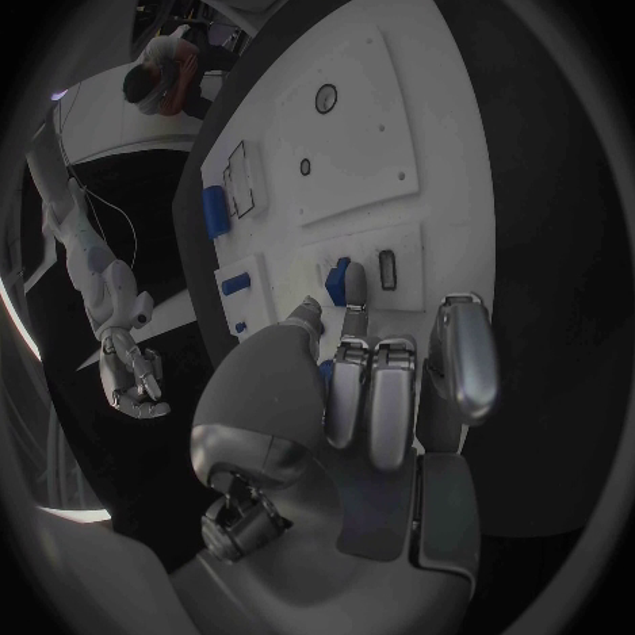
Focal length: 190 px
- Give me the depth of point [295, 156]. Use mm. No need to be exact. Answer in JSON.
- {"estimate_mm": 136}
- What's the 3D distance the small blue peg at [339, 280] to point [198, 366] (mm)? No need to be exact. Answer in JSON.
- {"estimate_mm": 1225}
- Which one is deeper in the image, point [429, 182] or point [201, 294]? Answer in JSON.
- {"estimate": "point [201, 294]"}
- the depth at the small blue peg at [339, 280] (mm)? No need to be exact. Answer in JSON.
- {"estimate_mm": 124}
- Compare the depth of point [251, 150] and point [198, 366]; which is closer to the camera? Answer in JSON.
- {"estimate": "point [251, 150]"}
